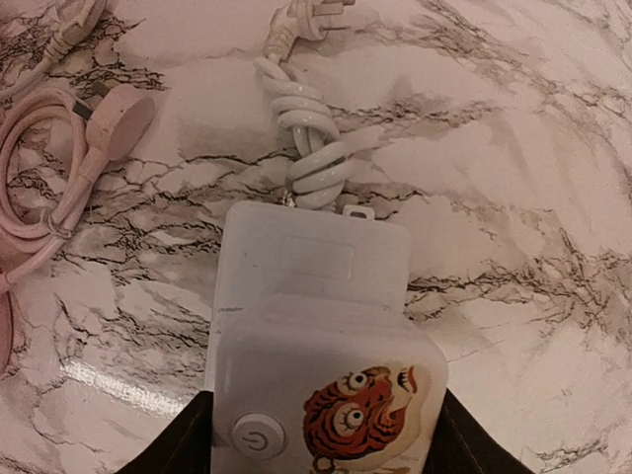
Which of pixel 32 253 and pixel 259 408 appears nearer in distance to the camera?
pixel 259 408

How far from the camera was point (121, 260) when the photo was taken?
0.525 ft

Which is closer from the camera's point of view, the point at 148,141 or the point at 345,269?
the point at 345,269

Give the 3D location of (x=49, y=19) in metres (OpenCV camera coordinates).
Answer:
(-0.188, -0.157, 0.163)

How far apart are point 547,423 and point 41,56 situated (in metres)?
0.432

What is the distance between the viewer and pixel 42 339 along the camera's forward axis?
0.502 feet

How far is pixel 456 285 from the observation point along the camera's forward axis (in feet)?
0.561

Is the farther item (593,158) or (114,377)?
(593,158)

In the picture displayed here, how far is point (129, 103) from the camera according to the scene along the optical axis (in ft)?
0.430

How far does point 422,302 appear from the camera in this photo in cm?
16.9

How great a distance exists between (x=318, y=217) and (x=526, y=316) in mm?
145

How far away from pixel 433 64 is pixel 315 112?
8.7cm

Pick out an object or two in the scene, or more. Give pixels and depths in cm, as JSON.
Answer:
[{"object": "tiger sticker", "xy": [360, 415], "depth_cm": 6.8}]

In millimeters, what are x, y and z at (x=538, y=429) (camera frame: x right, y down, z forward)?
(159, 134, 171)

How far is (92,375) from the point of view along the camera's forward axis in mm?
154

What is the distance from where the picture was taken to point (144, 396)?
0.512 feet

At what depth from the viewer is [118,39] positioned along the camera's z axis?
16.6 centimetres

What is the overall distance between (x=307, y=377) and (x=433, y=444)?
0.040 metres
